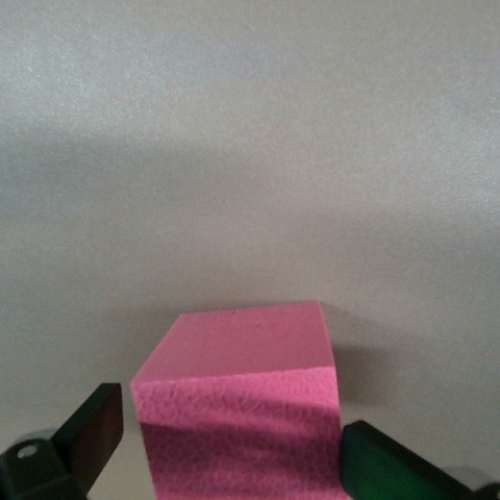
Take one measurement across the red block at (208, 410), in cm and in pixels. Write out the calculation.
Physical size ≈ 5.6 cm
Edges: (138, 417), (338, 399)
Size in pixels = √((338 − 138)² + (417 − 399)²) = 201 px
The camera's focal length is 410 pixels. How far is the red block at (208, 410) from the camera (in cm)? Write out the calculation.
Depth = focal length × physical size ÷ size in pixels = 410 × 5.6 ÷ 201 = 11.4 cm
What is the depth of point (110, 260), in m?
0.170
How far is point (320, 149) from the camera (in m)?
0.154
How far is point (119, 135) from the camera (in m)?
0.159
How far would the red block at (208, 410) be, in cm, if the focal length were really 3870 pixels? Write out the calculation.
Depth = focal length × physical size ÷ size in pixels = 3870 × 5.6 ÷ 201 = 107.8 cm
